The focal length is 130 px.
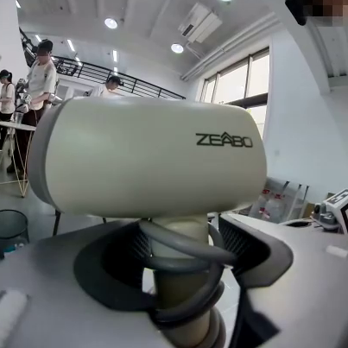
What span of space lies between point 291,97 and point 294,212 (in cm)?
222.1

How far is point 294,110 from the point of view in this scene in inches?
67.95

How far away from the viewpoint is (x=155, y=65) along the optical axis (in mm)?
5012

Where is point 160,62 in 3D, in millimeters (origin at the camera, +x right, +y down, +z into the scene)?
(-798, -5330, 4934)

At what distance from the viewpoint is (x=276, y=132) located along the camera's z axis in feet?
6.94

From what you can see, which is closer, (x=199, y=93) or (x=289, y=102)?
(x=289, y=102)

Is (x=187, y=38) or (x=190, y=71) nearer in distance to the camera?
(x=187, y=38)

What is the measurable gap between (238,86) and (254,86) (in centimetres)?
66.0

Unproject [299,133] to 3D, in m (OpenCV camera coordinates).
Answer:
(2.304, -0.672, 1.697)

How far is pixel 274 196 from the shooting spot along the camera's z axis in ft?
5.62

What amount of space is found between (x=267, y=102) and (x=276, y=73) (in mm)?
772

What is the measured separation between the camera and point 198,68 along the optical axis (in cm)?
456.3

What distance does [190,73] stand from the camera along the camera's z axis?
16.651 ft

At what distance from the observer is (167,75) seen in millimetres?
5396

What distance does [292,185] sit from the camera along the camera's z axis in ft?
5.00

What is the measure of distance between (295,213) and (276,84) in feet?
9.03

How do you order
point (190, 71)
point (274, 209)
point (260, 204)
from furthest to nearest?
point (190, 71), point (260, 204), point (274, 209)

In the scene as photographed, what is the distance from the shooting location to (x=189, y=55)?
4.57 meters

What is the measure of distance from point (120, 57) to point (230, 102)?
233.84 inches

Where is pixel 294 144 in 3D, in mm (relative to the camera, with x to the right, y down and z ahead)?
(2233, -475, 1808)

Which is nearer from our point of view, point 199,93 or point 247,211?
point 247,211

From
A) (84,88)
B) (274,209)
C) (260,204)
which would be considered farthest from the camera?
(84,88)

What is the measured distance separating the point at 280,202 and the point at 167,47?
24.326ft
